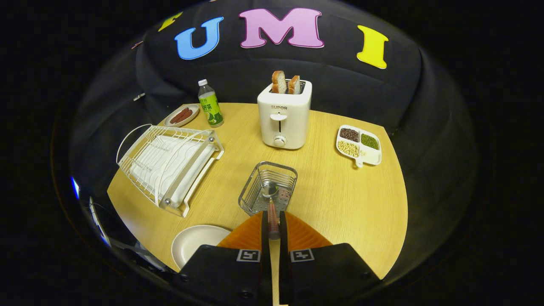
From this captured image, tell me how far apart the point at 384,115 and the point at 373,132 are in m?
0.317

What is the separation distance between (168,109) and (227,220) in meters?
1.085

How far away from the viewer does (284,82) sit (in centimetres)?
35.0

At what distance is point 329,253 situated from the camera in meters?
0.058

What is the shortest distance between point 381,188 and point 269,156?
322 mm

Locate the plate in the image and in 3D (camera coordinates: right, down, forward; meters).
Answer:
[193, 242], at (-0.182, 0.213, 0.212)

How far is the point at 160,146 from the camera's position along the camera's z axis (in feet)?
1.383

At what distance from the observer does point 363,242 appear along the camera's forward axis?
19.5 cm

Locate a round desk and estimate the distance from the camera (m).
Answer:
(340,200), 0.274 m

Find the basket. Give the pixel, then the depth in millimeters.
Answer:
(268,186), 290 millimeters

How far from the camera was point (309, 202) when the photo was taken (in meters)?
0.279

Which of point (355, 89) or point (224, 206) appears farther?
point (355, 89)

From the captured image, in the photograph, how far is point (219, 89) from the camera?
62.5cm

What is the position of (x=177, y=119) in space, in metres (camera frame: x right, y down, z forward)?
(-0.478, -0.217, 0.529)

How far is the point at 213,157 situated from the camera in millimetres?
377

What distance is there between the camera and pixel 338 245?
2.55 inches

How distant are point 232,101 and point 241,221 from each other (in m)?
0.688

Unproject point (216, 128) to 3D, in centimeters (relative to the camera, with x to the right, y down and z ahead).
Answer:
(-22.1, -13.1, 48.0)

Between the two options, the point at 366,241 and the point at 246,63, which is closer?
the point at 366,241

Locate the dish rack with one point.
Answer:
(169,163)

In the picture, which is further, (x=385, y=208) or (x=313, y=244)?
(x=385, y=208)
